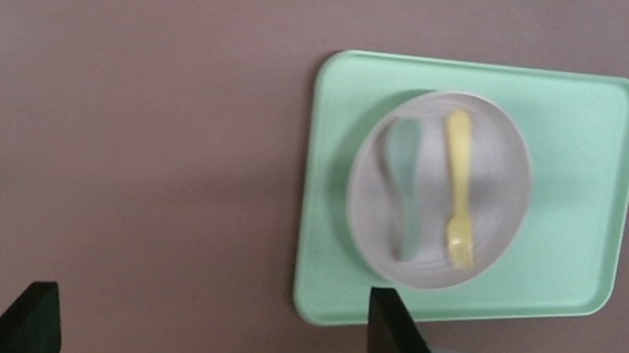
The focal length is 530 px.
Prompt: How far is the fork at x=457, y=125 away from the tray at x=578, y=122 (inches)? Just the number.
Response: 6.0

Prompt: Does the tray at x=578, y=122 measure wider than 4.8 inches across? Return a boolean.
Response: true

